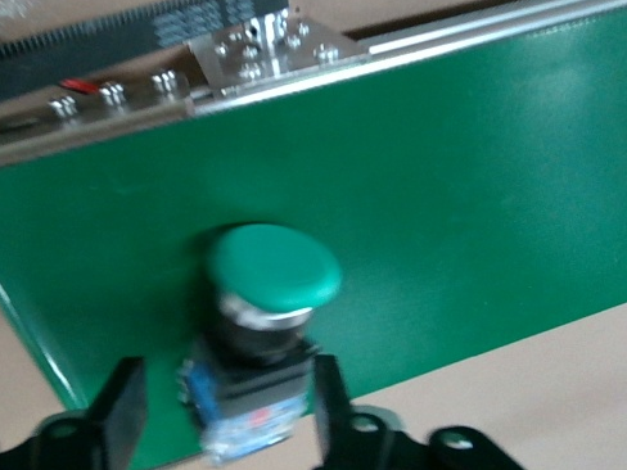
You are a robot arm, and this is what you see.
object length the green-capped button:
4 centimeters.
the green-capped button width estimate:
3 centimeters.
